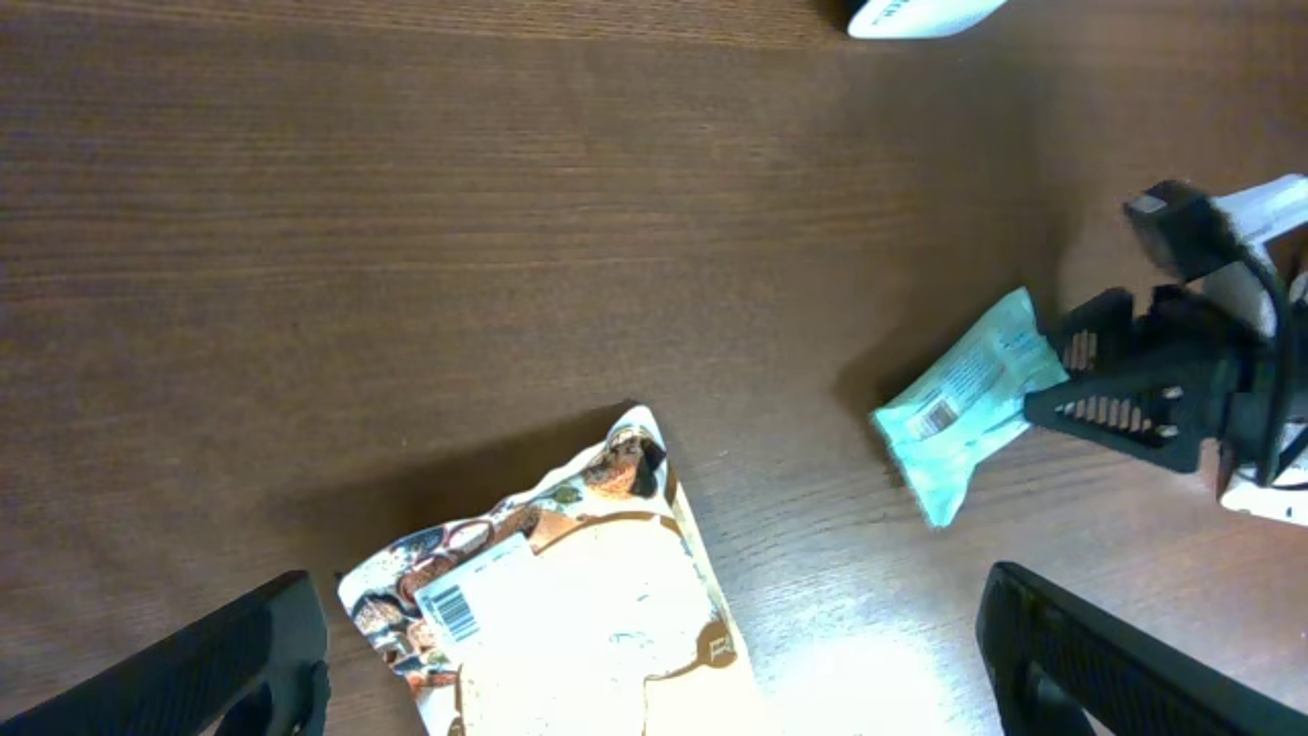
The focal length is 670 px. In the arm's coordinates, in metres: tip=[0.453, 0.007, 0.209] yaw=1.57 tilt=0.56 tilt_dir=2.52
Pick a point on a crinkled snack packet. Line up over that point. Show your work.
Crinkled snack packet: at (542, 614)
Going straight down, the gripper lands at: (489, 437)
Offset right in the picture: about 0.020 m
Offset up in the picture: about -0.075 m
Picture right, in the arm's axes = (cos(yaw), sin(yaw)) = (cos(1.57), sin(1.57)) = (0.001, 1.000)
Picture up, in the arm's axes = (-sin(yaw), cos(yaw)) = (-1.000, 0.001)
Move = offset right * picture right + offset up * picture up = 0.020 * (0.001, 1.000) + (-0.075) * (-1.000, 0.001) = (0.075, 0.020) m
Goal = tip + move = (0.453, 0.007) + (0.075, 0.020) = (0.528, 0.027) m
Distance to move = sqrt(0.075^2 + 0.020^2) = 0.078 m
Already lined up (within 0.02 m)? 0.078 >= 0.02, so no
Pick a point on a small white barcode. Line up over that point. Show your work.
Small white barcode: at (452, 604)
Going straight down, the gripper lands at: (489, 437)
Offset right in the picture: about -0.018 m
Offset up in the picture: about -0.065 m
Picture right, in the arm's axes = (cos(yaw), sin(yaw)) = (cos(1.57), sin(1.57)) = (0.001, 1.000)
Picture up, in the arm's axes = (-sin(yaw), cos(yaw)) = (-1.000, 0.001)
Move = offset right * picture right + offset up * picture up = -0.018 * (0.001, 1.000) + (-0.065) * (-1.000, 0.001) = (0.065, -0.018) m
Goal = tip + move = (0.453, 0.007) + (0.065, -0.018) = (0.518, -0.011) m
Distance to move = sqrt(0.065^2 + (-0.018)^2) = 0.067 m
Already lined up (within 0.02 m)? 0.067 >= 0.02, so no
